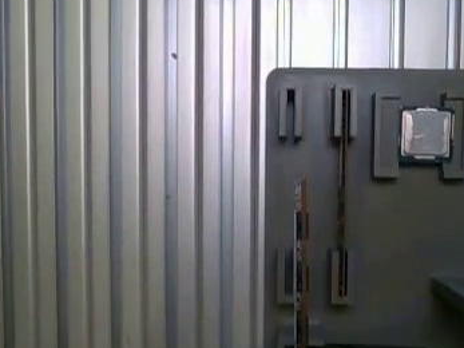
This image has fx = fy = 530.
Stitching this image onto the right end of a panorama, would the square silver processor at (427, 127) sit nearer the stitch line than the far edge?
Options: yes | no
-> no
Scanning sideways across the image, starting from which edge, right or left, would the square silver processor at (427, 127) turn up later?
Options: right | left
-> left
